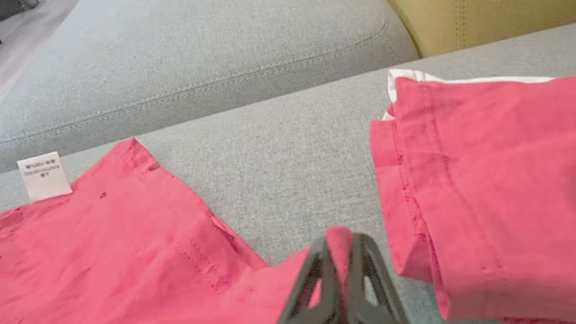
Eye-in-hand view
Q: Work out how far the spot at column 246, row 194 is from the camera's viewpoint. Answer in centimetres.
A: 27.0 cm.
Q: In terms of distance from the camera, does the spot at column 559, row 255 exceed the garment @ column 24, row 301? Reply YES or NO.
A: NO.
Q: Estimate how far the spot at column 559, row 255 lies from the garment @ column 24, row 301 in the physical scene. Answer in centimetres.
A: 23.5 cm.
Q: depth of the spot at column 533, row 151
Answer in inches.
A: 7.0 in.
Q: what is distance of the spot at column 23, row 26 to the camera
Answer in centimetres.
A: 233.9 cm.
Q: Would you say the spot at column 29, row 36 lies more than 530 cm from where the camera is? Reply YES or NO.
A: NO.
